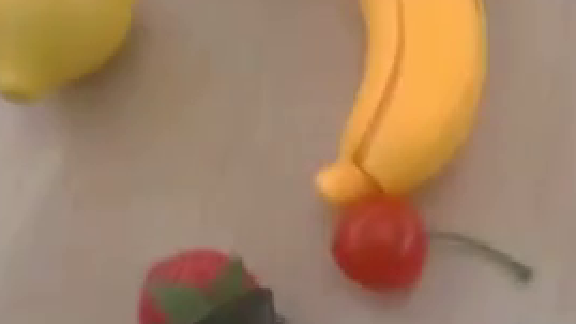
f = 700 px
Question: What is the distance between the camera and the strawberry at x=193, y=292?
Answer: About 169 millimeters.

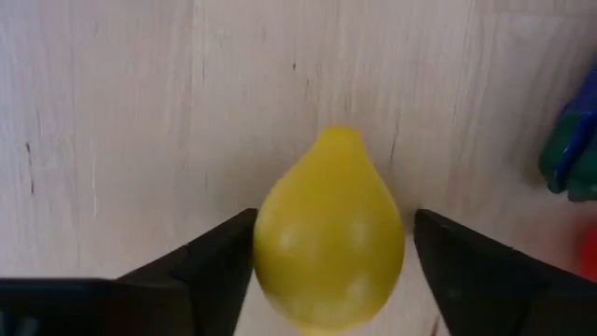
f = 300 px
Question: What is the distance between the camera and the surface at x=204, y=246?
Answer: About 75 millimeters.

